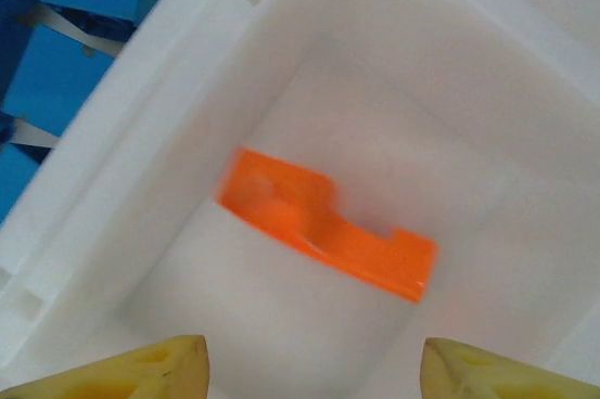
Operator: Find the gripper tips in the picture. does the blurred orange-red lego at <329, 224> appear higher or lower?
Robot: Higher.
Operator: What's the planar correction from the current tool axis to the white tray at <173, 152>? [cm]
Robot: 3.4 cm to the left, 3.8 cm up.
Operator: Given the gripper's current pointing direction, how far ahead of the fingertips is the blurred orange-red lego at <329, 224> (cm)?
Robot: 6.7 cm.
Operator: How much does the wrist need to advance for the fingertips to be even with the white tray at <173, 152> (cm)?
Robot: 2.6 cm.
